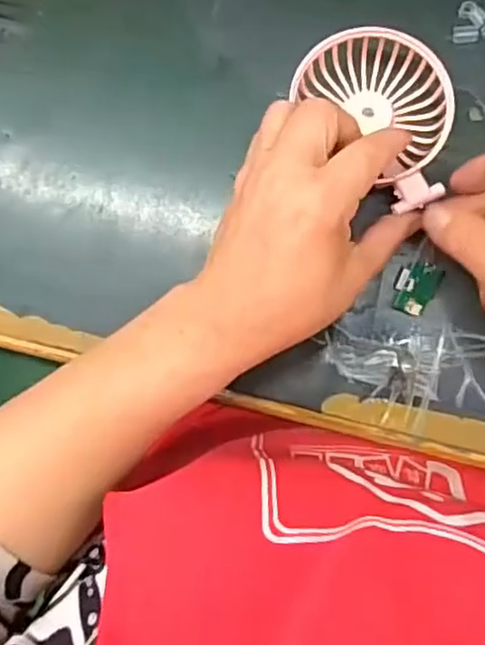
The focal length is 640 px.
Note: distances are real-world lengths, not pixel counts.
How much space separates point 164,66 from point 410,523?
0.291 metres

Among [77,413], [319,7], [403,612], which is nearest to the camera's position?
[403,612]

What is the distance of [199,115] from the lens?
38.5 centimetres

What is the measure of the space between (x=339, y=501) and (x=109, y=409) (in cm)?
11.7

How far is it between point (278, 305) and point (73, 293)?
15.1 centimetres

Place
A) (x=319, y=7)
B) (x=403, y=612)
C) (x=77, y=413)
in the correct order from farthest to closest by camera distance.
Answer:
1. (x=319, y=7)
2. (x=77, y=413)
3. (x=403, y=612)

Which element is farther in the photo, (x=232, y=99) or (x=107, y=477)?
(x=232, y=99)

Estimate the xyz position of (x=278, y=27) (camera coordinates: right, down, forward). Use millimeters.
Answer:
(22, -183, 377)

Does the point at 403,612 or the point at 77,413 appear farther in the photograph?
the point at 77,413

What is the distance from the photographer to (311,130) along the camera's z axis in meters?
0.306

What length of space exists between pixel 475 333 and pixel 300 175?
0.152 m

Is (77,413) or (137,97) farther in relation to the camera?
(137,97)

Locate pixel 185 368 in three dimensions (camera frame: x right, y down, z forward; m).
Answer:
(-0.027, 0.021, 0.322)

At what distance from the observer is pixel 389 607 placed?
26.0 cm

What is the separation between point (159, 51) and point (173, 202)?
9.7 centimetres

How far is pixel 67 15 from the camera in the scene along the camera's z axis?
39.4 centimetres

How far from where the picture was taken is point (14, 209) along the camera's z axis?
0.401 meters

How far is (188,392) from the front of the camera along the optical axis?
1.077ft

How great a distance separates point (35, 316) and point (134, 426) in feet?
0.387

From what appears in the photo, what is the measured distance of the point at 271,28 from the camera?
37.8 cm

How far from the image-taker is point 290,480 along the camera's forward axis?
318 mm

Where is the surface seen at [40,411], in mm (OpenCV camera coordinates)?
(-100, 42, 333)

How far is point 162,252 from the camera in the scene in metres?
0.397
